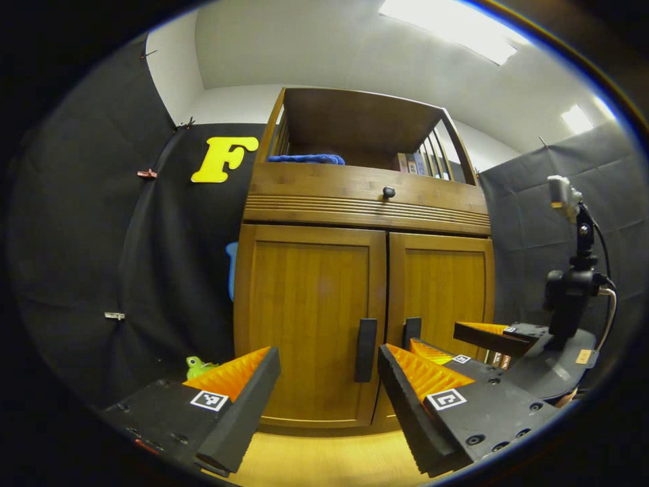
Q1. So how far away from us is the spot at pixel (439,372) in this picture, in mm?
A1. 86 millimeters

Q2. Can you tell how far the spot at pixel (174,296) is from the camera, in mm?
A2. 696 millimeters

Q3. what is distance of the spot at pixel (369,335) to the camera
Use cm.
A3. 33.0 centimeters

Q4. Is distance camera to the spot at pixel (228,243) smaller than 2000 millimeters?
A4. yes

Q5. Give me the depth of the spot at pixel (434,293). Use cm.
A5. 39.2 centimeters

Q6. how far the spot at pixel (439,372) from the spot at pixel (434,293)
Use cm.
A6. 34.8 centimeters

